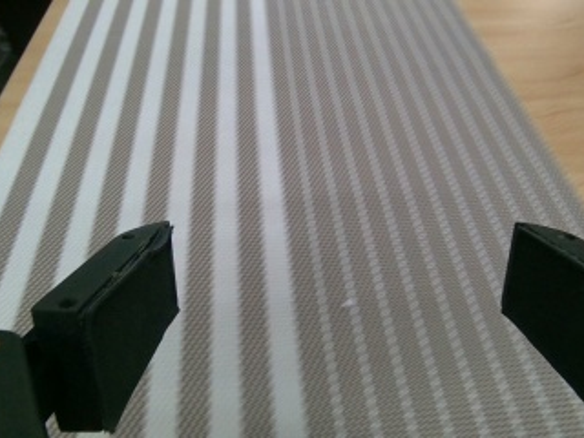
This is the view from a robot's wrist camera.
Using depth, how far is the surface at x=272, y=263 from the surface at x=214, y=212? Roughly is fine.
40 millimeters
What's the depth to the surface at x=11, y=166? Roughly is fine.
211 millimeters
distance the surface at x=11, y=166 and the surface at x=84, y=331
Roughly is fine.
193 millimeters
